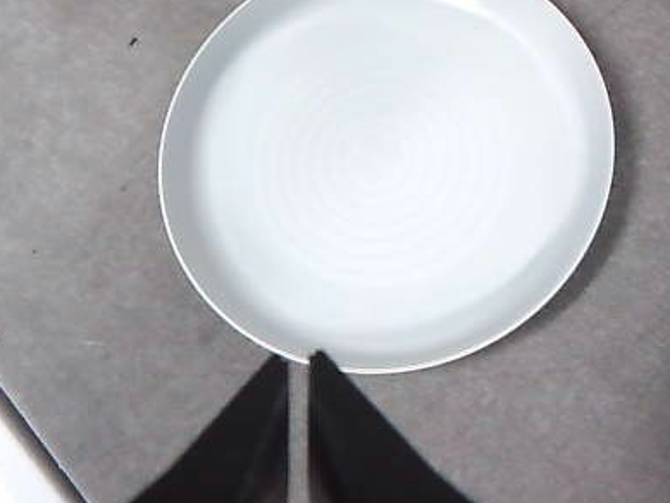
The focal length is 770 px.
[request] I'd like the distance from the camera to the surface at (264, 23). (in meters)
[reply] Roughly 0.347 meters.
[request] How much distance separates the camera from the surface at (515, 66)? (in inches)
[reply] 12.8 inches, roughly.
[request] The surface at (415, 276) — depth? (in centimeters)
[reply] Depth: 31.3 centimeters.
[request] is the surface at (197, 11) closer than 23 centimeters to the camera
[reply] nope
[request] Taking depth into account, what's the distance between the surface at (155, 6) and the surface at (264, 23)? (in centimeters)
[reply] approx 6.5 centimeters
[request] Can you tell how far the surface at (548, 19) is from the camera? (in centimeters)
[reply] Maybe 31.5 centimeters.
